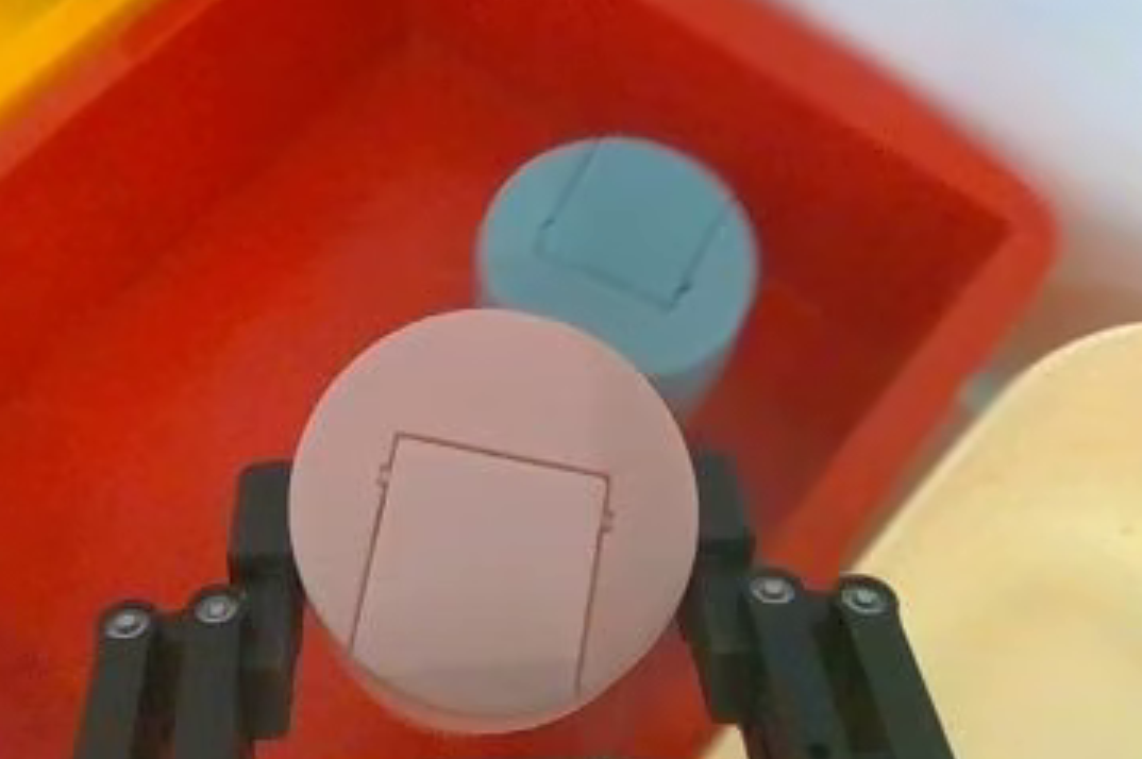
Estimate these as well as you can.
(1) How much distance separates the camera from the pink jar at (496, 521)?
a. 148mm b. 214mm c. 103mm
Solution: a
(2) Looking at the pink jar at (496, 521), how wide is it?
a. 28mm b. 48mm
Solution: b
